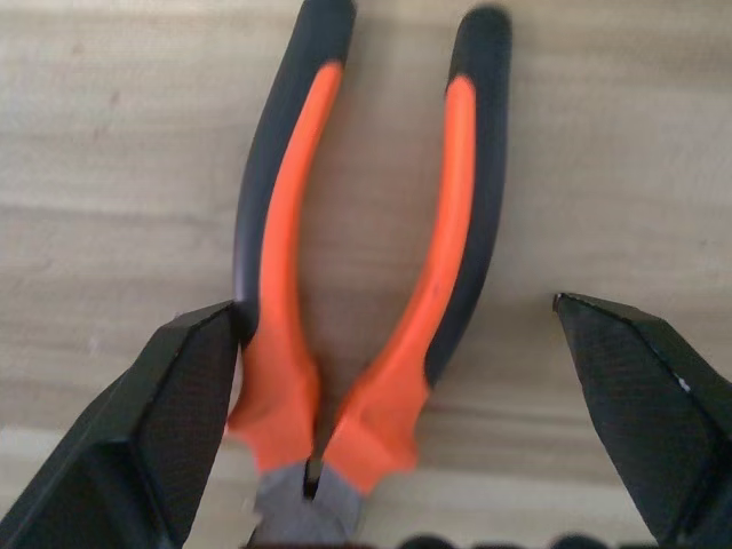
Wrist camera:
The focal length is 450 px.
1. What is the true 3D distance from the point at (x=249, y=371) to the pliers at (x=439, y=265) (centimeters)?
4.4 cm.
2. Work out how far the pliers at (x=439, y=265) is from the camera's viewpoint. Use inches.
3.5 in.
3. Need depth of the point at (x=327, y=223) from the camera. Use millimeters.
104 mm.
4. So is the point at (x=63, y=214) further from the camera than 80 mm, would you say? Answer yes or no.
Yes.
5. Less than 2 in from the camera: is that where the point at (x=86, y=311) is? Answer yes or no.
No.
